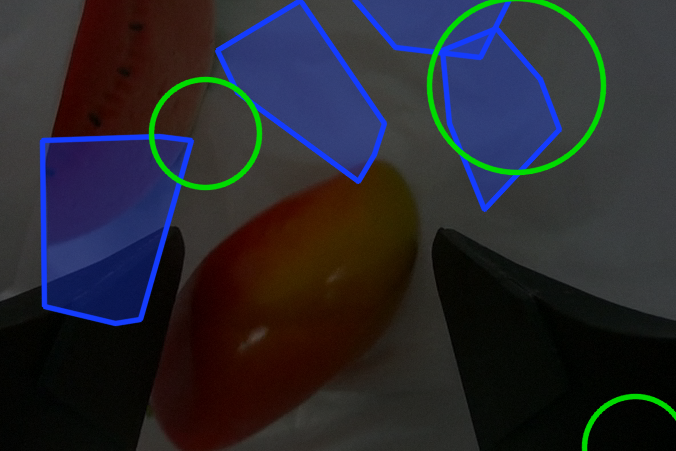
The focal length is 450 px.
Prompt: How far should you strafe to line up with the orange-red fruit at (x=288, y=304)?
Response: 0.5 centimetres left, approximately.

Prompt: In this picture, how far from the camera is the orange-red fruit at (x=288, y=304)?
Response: Approximately 12.5 centimetres.

